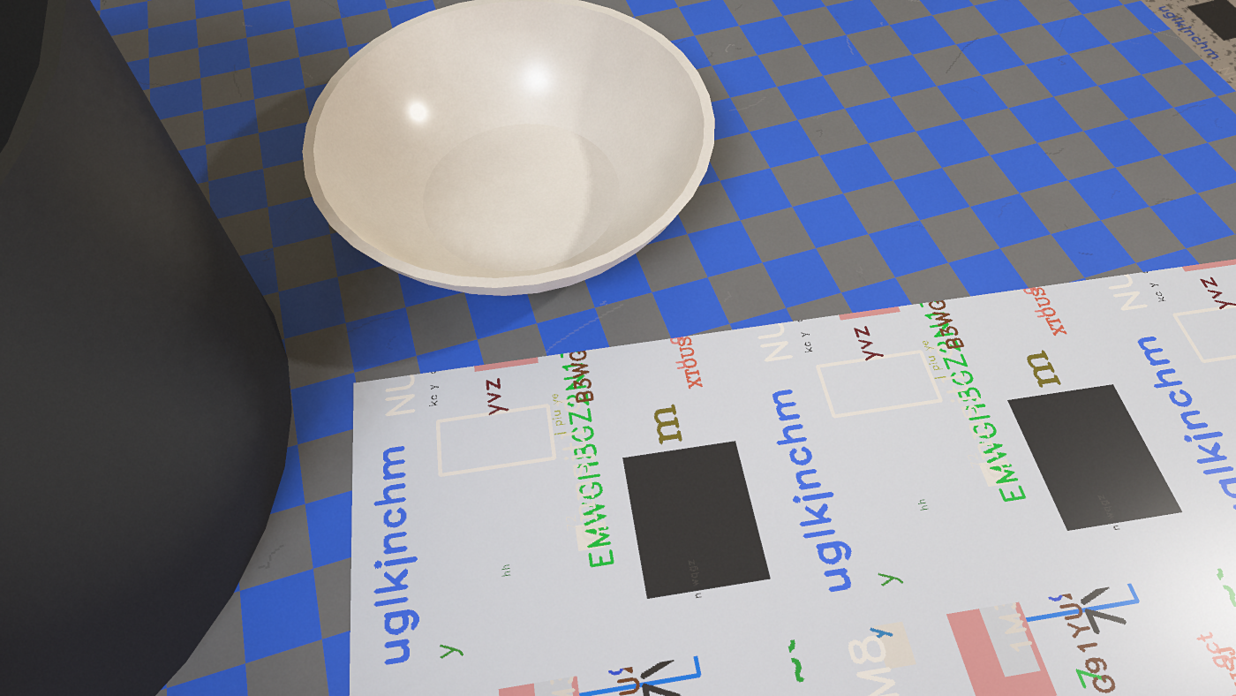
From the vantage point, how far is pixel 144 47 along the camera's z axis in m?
0.311

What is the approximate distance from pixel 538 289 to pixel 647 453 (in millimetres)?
51

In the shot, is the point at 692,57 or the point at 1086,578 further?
the point at 692,57

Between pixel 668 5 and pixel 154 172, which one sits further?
pixel 668 5

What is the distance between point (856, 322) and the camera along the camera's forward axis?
0.790 feet

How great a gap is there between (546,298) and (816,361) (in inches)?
3.14

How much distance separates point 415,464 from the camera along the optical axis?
0.720 feet

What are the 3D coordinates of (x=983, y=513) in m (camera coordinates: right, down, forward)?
(0.091, 0.041, 0.210)

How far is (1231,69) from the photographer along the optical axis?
4.651 ft

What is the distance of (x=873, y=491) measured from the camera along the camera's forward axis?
0.700 feet

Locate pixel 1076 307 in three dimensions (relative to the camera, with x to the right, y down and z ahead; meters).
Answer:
(0.132, -0.012, 0.242)

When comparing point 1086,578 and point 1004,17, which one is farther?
point 1004,17

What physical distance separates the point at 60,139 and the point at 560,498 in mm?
131

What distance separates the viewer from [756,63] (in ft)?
0.988

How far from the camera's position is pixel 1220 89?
0.290 m

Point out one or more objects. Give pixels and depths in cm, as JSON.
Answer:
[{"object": "bowl", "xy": [508, 144], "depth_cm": 27.6}]

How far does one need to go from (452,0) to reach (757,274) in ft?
0.556

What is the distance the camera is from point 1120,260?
25.2 cm
